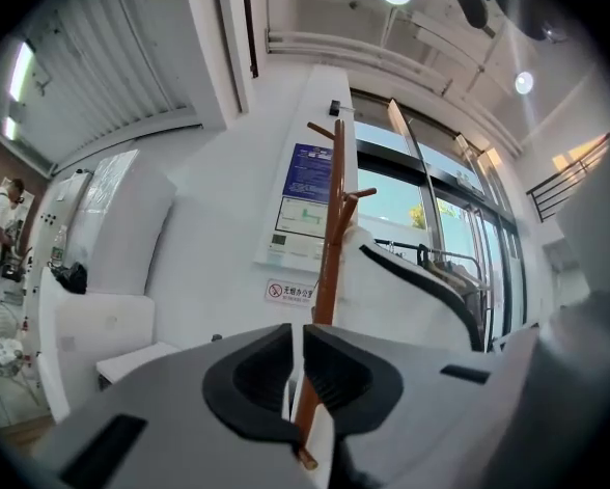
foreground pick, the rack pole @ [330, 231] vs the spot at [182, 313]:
rack pole @ [330, 231]
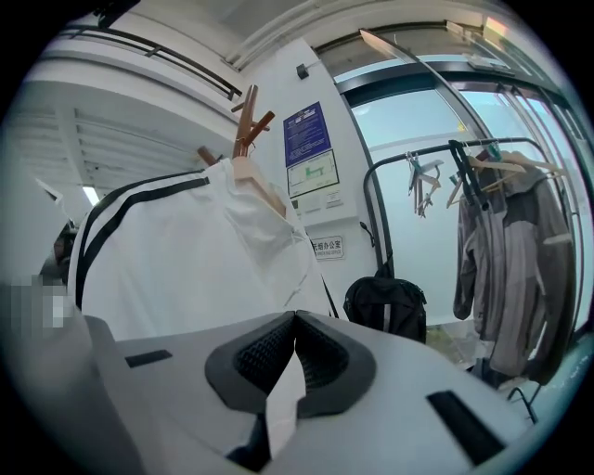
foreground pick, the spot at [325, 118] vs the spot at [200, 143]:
spot at [325, 118]
